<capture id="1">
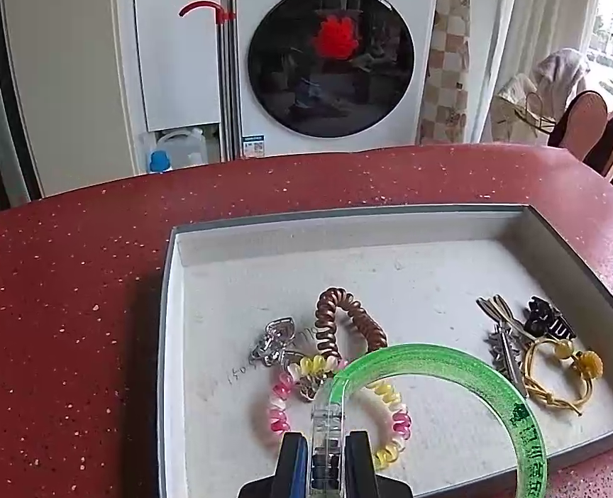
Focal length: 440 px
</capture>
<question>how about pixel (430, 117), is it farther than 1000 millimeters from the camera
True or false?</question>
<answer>True.</answer>
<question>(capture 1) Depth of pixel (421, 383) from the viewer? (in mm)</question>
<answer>Approx. 228 millimeters.</answer>
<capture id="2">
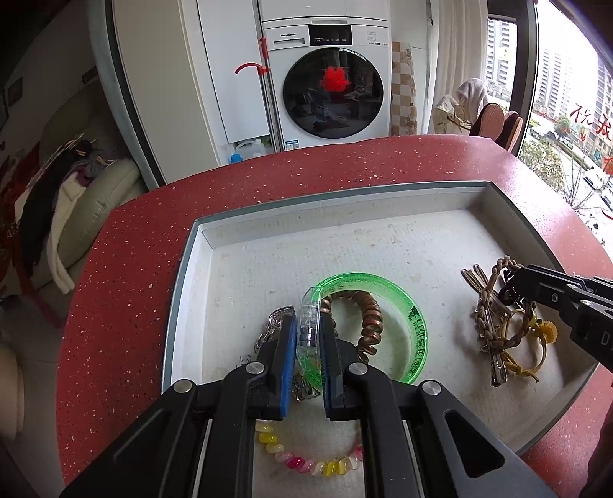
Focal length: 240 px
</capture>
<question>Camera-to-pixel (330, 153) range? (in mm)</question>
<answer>Approx. 303 millimeters.</answer>
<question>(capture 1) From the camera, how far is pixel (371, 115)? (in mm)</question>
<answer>Approx. 1332 millimeters.</answer>
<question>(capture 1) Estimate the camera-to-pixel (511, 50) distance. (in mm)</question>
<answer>Approx. 1142 millimeters.</answer>
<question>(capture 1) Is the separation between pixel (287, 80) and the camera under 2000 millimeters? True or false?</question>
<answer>True.</answer>
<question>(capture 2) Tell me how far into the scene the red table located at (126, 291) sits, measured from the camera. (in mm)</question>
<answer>Approx. 182 millimeters.</answer>
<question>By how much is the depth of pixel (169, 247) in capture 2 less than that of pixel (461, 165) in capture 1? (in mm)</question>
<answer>263 millimeters.</answer>
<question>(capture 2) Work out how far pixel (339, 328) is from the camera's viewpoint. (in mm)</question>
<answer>Approx. 141 millimeters.</answer>
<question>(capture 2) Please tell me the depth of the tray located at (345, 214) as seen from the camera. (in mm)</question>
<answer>Approx. 193 millimeters.</answer>
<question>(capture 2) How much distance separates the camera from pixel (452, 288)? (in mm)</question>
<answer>Approx. 149 millimeters.</answer>
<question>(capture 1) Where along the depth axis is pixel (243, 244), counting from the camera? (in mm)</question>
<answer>Approx. 312 millimeters.</answer>
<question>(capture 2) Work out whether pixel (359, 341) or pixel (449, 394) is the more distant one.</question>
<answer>Pixel (359, 341).</answer>
